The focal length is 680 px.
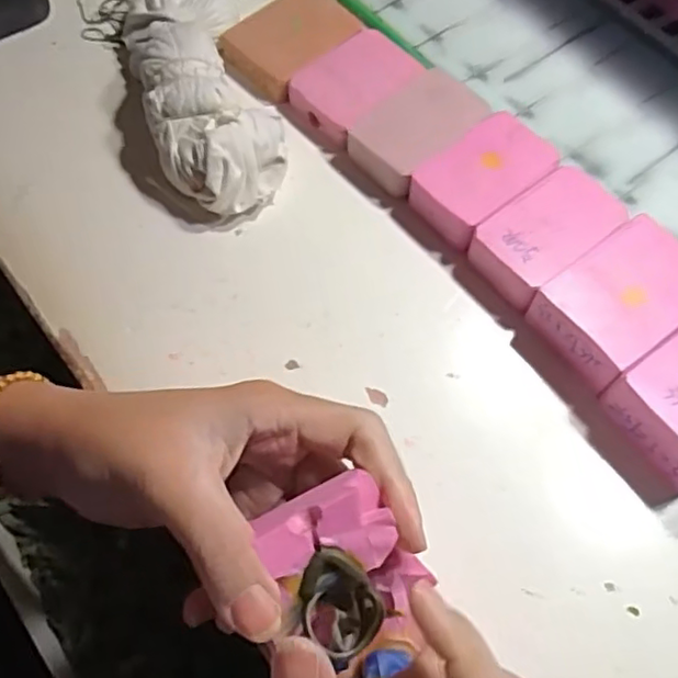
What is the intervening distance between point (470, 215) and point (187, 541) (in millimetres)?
212

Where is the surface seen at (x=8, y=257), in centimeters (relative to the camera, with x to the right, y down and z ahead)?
(-17.3, -4.3, 35.7)

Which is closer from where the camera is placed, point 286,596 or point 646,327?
point 286,596

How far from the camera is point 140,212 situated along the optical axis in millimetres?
373

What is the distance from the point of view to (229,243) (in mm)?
363

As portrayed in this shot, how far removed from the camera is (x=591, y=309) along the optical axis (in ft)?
1.027

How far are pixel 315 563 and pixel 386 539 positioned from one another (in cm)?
2.5

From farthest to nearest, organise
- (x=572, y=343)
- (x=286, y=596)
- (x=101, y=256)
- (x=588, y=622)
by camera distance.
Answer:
(x=101, y=256), (x=572, y=343), (x=588, y=622), (x=286, y=596)

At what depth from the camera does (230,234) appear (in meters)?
0.365

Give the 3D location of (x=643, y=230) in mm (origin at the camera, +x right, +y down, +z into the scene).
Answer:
(145, -52, 327)

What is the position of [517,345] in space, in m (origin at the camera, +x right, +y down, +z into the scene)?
(0.087, 0.003, 0.335)

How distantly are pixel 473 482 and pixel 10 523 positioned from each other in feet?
0.864

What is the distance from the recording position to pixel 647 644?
28.3 centimetres

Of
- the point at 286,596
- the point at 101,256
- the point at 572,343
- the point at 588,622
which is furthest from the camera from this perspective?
the point at 101,256

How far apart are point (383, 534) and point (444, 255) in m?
0.179

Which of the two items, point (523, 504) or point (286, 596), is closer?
point (286, 596)

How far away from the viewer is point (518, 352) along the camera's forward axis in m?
0.334

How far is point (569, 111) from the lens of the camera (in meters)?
0.392

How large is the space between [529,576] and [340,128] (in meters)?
0.246

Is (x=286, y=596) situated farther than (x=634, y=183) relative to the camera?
No

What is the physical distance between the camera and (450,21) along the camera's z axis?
424 millimetres

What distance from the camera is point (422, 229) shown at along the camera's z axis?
368 millimetres

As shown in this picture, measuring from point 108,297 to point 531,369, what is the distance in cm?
21.4
